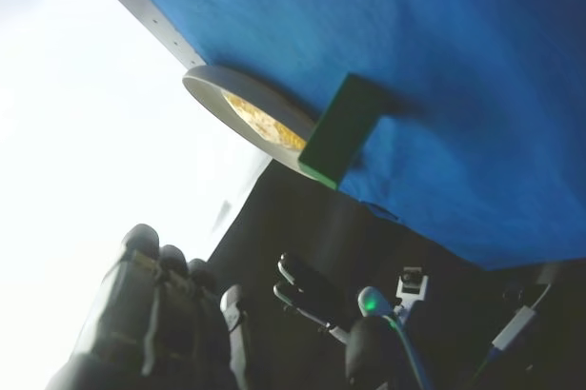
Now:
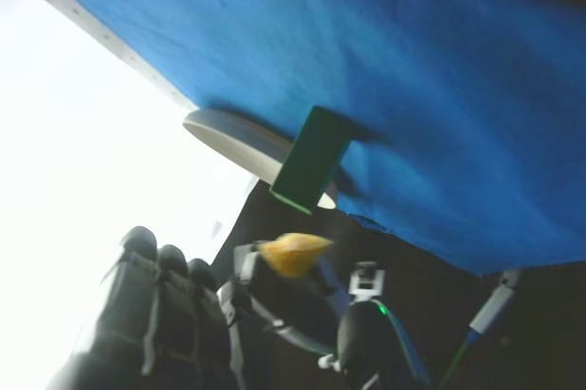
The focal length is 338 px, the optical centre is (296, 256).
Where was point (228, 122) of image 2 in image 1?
[251, 90]
